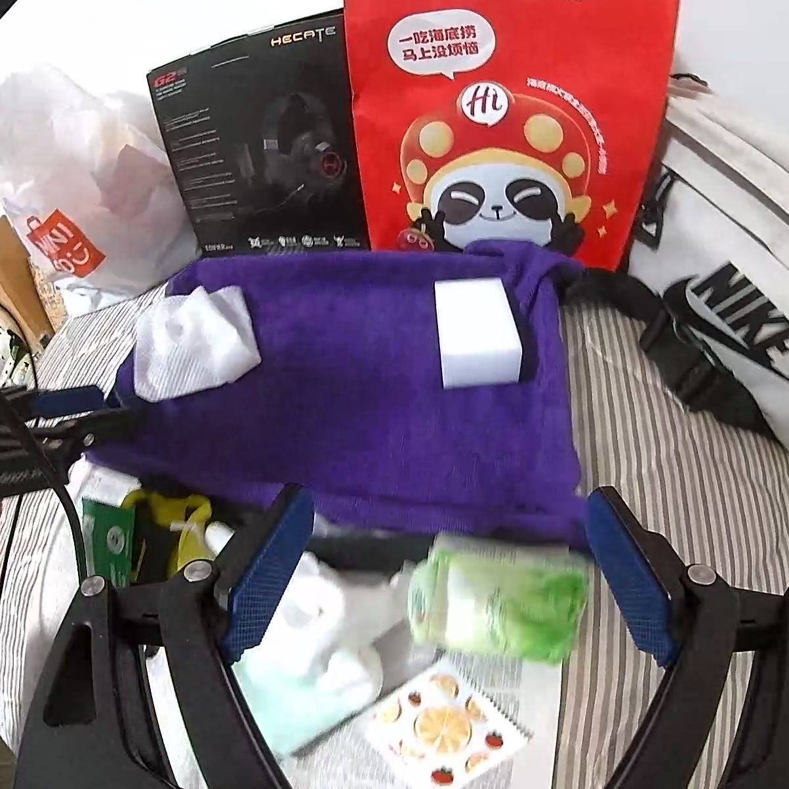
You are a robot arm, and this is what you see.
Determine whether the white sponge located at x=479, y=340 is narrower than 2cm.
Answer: No
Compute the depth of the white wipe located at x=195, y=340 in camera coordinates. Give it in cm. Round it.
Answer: 27cm
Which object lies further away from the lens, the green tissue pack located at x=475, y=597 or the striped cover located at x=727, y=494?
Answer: The striped cover
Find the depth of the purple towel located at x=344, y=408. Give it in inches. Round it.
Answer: 10in
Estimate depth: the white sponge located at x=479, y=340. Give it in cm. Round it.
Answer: 25cm
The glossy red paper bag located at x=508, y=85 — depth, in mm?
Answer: 221mm
